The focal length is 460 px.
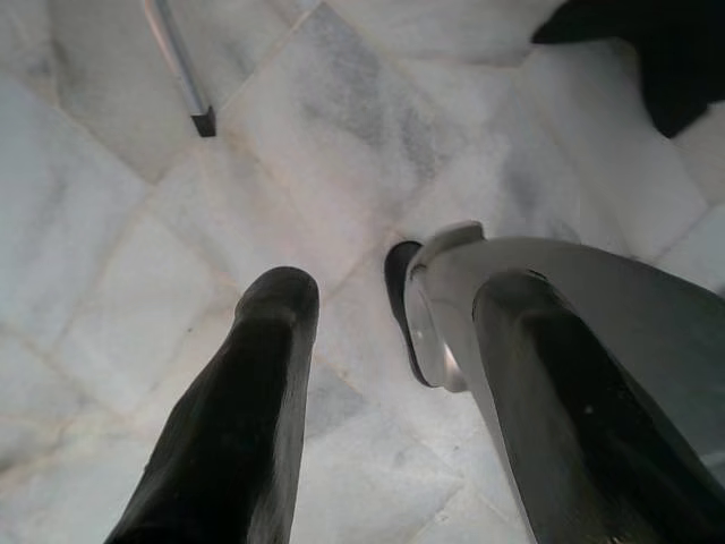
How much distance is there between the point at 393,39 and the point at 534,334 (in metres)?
0.600

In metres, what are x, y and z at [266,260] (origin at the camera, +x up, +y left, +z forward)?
(0.021, 0.128, 0.614)

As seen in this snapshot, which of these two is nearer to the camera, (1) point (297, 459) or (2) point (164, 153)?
(1) point (297, 459)

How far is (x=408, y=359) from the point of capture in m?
0.622

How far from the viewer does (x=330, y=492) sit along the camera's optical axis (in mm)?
640

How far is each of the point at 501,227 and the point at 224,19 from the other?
448mm

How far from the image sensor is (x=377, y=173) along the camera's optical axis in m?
0.602

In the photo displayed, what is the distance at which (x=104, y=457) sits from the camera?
64.5cm

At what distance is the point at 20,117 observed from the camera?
0.600 metres

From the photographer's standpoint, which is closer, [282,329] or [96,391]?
[282,329]

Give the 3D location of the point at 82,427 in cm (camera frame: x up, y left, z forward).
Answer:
(-21.3, 39.4, 64.2)

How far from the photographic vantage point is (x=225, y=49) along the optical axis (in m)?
0.587

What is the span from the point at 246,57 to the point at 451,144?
289mm

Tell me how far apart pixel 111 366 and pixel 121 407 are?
0.059 meters

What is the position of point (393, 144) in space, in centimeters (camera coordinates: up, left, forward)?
(17.2, -4.1, 59.9)

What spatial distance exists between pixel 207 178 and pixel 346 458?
42.4 centimetres

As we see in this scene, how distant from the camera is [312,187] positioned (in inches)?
23.82

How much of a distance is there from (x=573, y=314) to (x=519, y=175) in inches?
22.28

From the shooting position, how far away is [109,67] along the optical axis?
591 millimetres

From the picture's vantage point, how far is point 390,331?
620 millimetres

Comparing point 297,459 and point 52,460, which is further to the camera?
point 52,460
